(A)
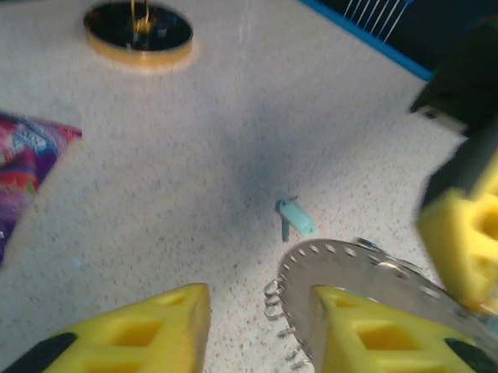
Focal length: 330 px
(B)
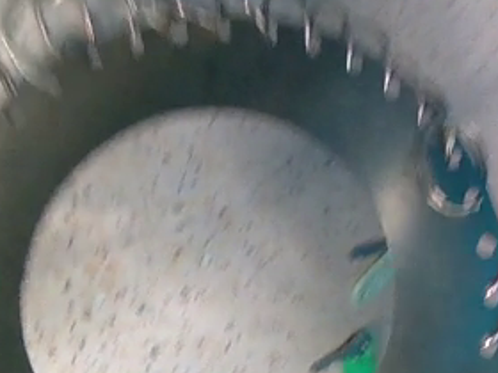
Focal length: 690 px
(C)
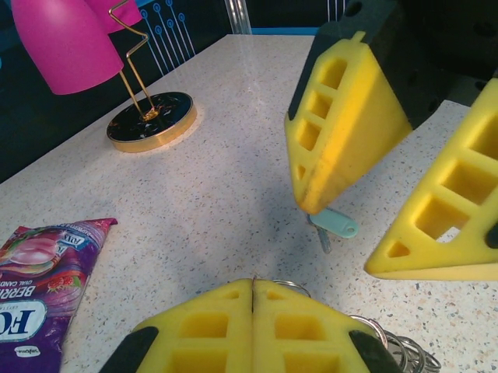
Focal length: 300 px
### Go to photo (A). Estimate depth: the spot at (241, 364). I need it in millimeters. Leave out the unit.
265

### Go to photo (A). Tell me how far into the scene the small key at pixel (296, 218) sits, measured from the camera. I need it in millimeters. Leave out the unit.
357

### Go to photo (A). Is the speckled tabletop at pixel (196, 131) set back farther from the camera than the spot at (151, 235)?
Yes.

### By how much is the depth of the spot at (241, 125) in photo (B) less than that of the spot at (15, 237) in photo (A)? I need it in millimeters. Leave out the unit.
47

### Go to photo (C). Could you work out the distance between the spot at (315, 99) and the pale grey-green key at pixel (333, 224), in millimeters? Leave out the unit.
200

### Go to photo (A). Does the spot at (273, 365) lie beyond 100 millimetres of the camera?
Yes.

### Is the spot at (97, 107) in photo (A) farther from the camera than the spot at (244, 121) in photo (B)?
Yes.

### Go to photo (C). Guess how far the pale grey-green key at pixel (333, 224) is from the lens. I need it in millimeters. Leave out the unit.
293

